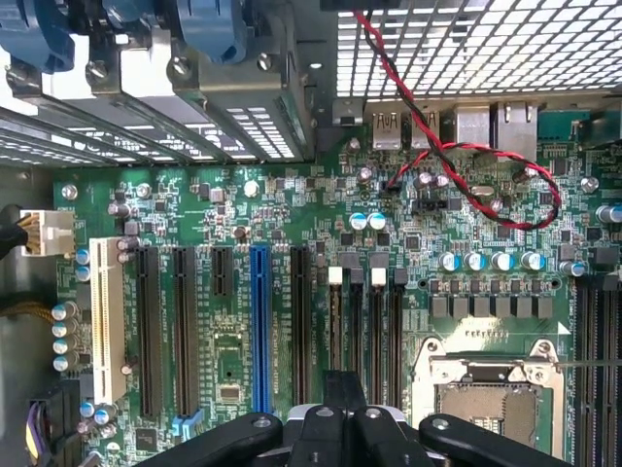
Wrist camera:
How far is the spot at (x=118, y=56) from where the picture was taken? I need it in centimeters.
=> 9.2
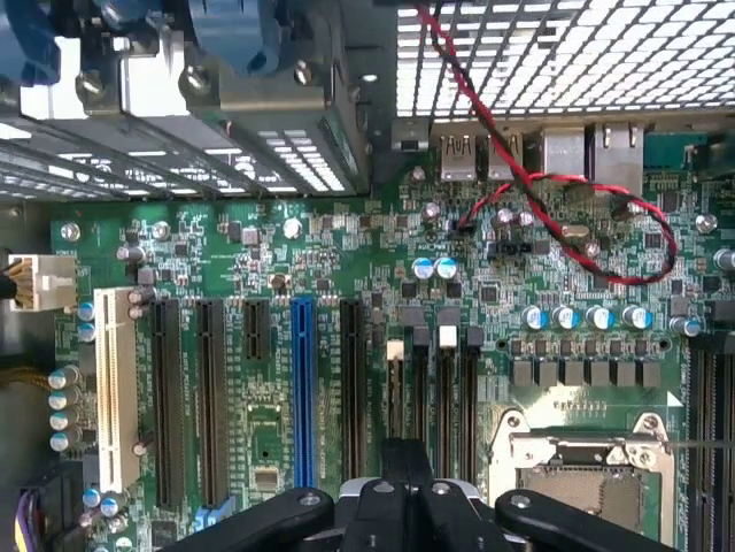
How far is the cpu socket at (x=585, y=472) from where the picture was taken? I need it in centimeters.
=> 18.9
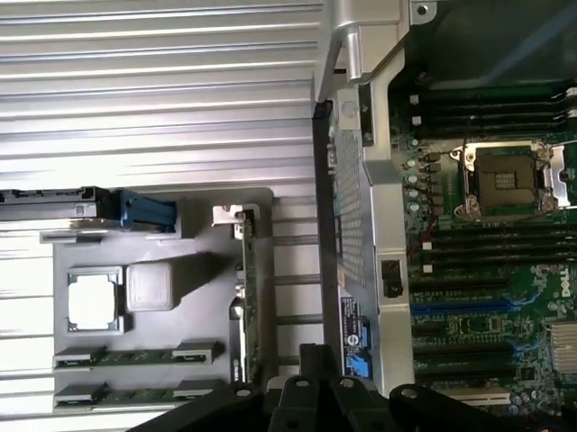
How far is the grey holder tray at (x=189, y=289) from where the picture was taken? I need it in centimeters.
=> 25.5
